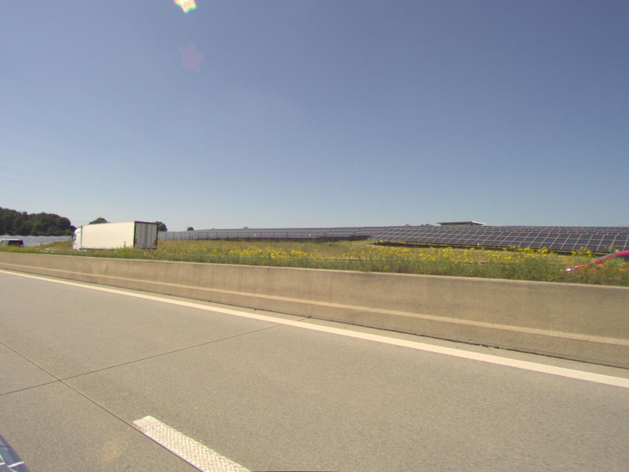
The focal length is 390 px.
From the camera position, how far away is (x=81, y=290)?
1169 cm

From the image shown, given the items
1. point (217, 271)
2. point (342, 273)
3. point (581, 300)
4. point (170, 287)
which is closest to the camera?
point (581, 300)

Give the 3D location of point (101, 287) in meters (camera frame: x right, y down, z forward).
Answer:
(-7.18, 1.68, 12.87)

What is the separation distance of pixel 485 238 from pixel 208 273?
162 feet

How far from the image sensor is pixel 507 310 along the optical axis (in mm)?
5389

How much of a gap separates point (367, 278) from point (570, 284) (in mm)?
2874

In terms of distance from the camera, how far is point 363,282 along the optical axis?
6.85 meters

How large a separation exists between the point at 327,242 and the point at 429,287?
58.3 meters

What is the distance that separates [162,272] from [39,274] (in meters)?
10.5

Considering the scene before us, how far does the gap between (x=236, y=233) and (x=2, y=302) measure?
7025 centimetres

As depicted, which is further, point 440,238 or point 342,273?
point 440,238

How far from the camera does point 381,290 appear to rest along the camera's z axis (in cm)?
662

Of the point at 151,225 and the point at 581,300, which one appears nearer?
the point at 581,300

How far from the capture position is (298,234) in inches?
2673

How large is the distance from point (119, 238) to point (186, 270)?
3573 cm

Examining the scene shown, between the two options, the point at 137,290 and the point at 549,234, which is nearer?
the point at 137,290

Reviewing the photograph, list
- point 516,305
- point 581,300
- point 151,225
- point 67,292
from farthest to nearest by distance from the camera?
1. point 151,225
2. point 67,292
3. point 516,305
4. point 581,300

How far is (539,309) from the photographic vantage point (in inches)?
204

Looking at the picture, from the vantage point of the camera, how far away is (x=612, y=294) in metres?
4.79

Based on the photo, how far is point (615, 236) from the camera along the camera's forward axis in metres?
45.4

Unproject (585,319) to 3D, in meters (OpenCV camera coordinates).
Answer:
(3.26, 0.98, 4.91)

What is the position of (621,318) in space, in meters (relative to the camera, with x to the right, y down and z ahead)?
(3.53, 0.93, 4.70)

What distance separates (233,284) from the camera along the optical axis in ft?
29.4
